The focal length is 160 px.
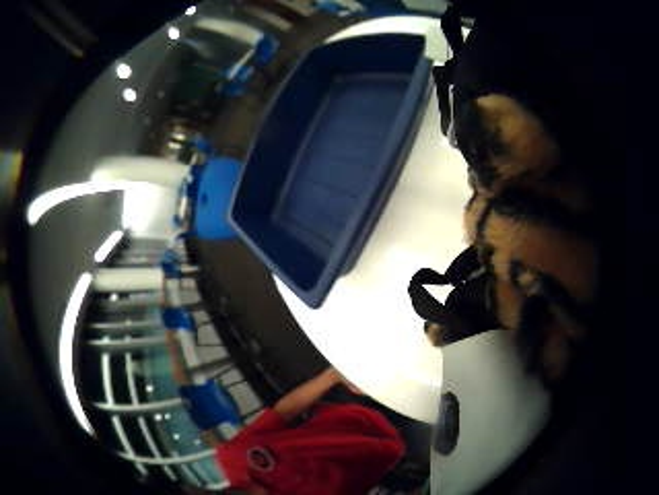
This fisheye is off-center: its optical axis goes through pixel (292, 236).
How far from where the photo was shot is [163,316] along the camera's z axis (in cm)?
124.0

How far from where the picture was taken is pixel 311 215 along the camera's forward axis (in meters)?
0.27

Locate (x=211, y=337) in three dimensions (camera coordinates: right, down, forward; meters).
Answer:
(-1.046, 1.277, 1.682)

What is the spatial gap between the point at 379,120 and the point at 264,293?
1.51 metres

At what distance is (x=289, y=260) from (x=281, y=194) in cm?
16.1

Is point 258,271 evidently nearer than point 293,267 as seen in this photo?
No

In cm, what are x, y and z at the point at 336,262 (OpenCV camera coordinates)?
(3.8, 2.2, 13.4)

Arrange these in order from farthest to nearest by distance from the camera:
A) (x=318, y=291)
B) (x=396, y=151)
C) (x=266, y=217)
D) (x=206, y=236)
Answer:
1. (x=206, y=236)
2. (x=266, y=217)
3. (x=318, y=291)
4. (x=396, y=151)

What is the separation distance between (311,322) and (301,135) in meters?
0.36

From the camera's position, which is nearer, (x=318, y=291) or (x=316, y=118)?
(x=318, y=291)

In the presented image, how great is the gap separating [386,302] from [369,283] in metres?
0.03

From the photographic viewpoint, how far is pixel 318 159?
267 mm

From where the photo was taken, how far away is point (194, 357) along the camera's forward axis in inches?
54.11

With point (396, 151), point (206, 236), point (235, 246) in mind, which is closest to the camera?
point (396, 151)

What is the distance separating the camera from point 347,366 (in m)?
0.21

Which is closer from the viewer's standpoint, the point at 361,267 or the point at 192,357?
the point at 361,267

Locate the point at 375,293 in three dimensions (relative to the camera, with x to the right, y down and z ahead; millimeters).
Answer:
(113, 77, 196)

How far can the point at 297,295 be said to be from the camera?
0.16m

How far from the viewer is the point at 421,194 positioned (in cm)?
16.1

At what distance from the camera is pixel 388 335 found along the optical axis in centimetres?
17.7

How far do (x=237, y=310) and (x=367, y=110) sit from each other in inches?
83.28

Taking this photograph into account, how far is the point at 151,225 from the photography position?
3.57 metres

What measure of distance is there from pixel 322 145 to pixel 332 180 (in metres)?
0.08
